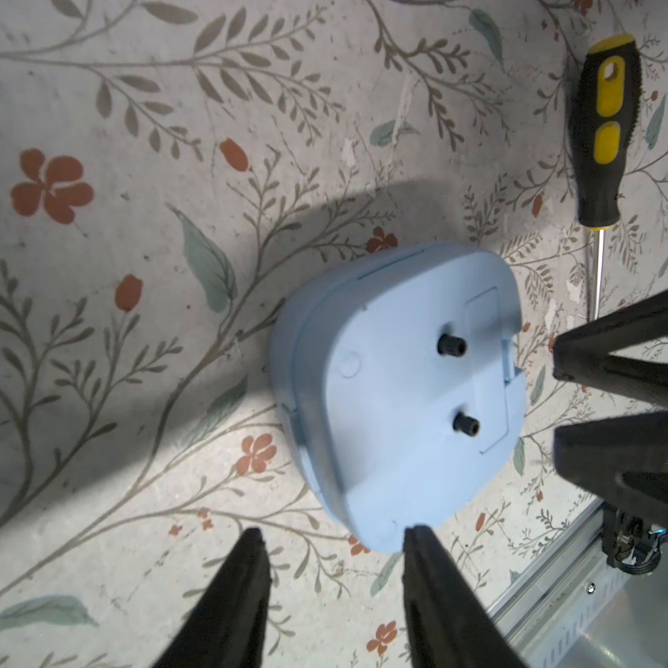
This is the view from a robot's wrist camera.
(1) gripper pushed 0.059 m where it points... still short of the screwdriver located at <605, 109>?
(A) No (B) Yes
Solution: B
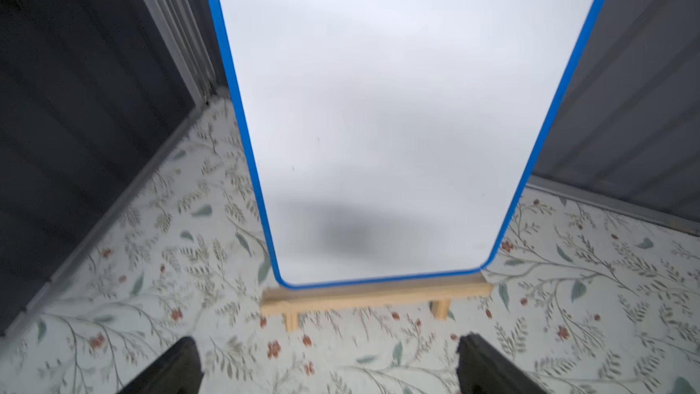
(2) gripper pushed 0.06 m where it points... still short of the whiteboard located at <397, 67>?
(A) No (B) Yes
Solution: B
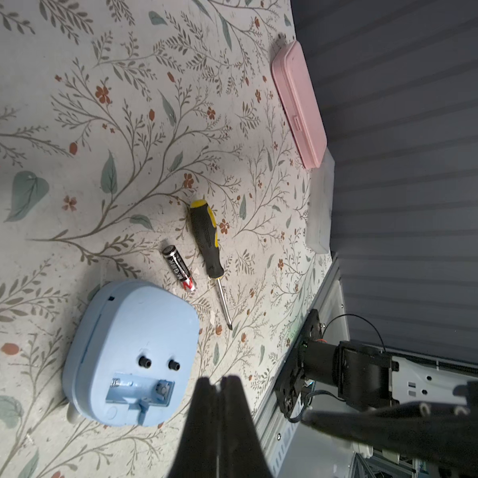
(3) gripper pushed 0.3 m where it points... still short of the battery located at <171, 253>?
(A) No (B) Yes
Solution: A
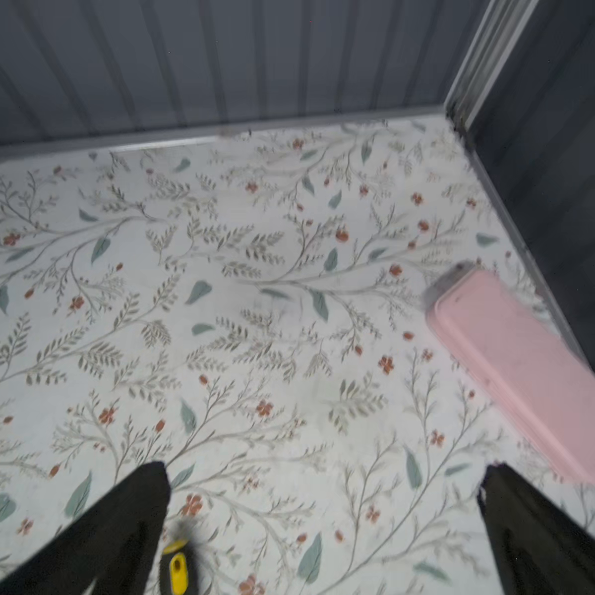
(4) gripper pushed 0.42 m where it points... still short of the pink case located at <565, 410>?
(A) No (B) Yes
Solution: A
